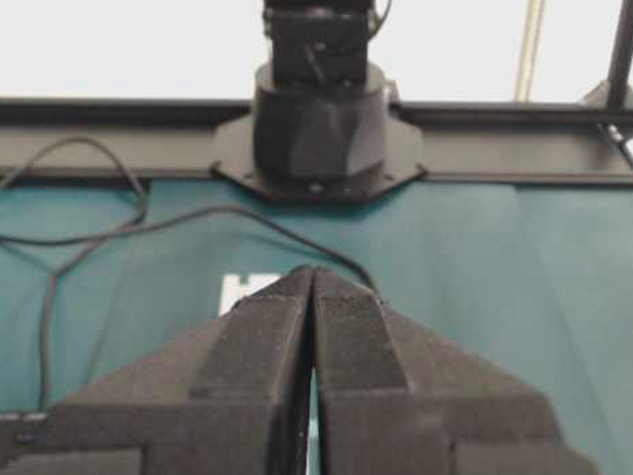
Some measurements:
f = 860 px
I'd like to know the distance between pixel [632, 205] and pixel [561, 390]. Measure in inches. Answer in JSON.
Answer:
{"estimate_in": 11}
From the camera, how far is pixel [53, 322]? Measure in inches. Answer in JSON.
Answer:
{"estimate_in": 24}
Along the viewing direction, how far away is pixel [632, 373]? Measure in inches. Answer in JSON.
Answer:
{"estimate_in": 22}
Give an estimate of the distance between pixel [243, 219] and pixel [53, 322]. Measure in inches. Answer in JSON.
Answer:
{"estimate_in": 8}
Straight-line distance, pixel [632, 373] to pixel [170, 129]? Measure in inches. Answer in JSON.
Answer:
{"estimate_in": 21}
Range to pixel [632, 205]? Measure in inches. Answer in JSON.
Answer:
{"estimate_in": 30}
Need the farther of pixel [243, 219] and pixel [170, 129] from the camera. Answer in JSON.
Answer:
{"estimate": "pixel [170, 129]"}
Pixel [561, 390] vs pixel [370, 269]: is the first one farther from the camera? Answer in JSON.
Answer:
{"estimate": false}
